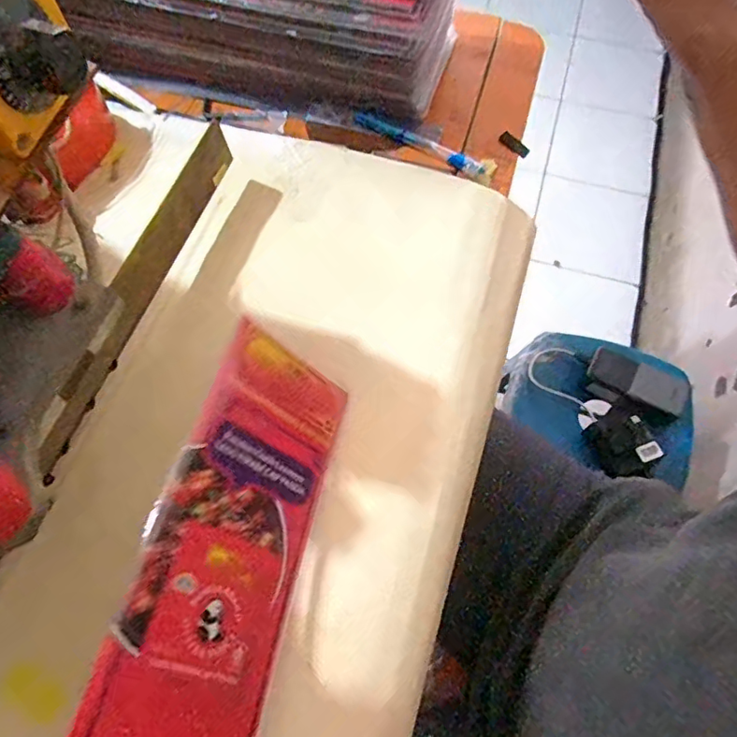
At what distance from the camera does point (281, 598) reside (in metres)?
0.326

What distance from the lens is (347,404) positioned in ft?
1.292

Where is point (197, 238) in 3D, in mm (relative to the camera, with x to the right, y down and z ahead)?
(-146, -111, 469)

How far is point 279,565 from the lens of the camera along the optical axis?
1.085ft

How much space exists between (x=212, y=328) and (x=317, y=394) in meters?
0.141

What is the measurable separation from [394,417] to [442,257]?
15.1 cm

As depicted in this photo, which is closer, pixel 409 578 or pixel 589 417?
pixel 409 578

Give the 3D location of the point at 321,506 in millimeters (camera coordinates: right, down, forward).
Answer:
(-31, 91, 364)

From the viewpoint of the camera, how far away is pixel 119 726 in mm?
249

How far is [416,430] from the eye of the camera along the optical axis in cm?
38.8

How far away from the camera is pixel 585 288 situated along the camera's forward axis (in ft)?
4.554

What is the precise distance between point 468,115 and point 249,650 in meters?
0.509

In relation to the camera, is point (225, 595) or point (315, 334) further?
point (315, 334)

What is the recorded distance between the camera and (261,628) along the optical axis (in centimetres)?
31.0

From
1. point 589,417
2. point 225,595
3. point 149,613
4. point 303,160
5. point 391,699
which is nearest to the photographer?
point 149,613

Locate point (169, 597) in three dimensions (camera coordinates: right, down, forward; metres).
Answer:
(-0.099, 0.114, 0.274)

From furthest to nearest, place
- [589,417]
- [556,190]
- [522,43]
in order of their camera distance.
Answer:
[556,190], [589,417], [522,43]

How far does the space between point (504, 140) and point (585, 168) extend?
1.322 meters

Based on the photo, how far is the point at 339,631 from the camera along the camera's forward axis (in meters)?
0.340

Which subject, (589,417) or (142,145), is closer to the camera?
(142,145)

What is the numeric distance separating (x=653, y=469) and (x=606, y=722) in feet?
1.402

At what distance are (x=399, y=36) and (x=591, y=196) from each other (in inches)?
51.77

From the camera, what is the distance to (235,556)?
309 mm
